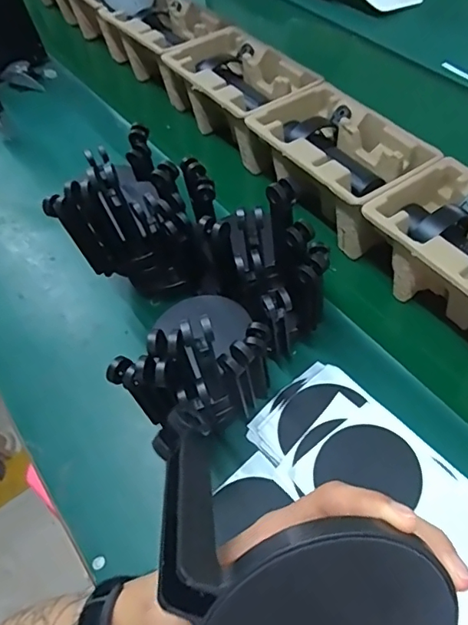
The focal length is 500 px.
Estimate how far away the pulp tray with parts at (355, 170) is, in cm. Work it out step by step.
Edges: (261, 108), (379, 242)
True size ~ 23.5 cm
Apparent size = sqrt((379 - 261)**2 + (242 - 108)**2) = 179 px
Distance = focal length * true size / apparent size = 500 * 23.5 / 179 = 65.6 cm
